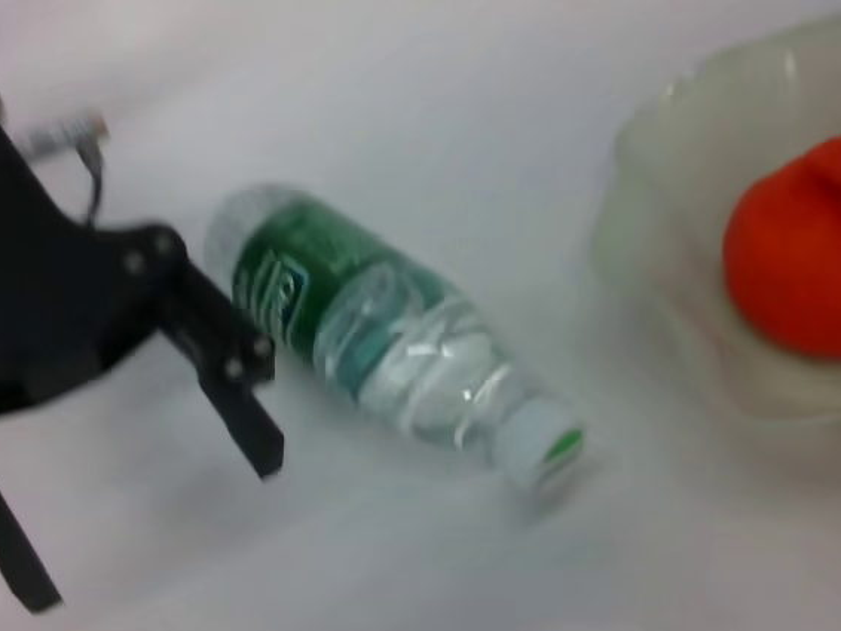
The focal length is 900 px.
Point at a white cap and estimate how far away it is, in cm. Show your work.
Pixel: (541, 437)
Endpoints: (503, 473), (570, 411)
Span in pixels = √((570 - 503)² + (473 - 411)²) = 91 px
Real span ≈ 3.1 cm
Distance = focal length × real span / span in pixels = 900 × 3.1 / 91 = 30.7 cm
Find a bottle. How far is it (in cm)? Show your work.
Pixel: (385, 330)
Endpoints: (354, 403), (435, 275)
Span in pixels = √((435 - 354)² + (403 - 275)²) = 151 px
Real span ≈ 5.6 cm
Distance = focal length × real span / span in pixels = 900 × 5.6 / 151 = 33.4 cm
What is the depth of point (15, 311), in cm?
20.9
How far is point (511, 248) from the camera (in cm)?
40.7
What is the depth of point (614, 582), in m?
0.304
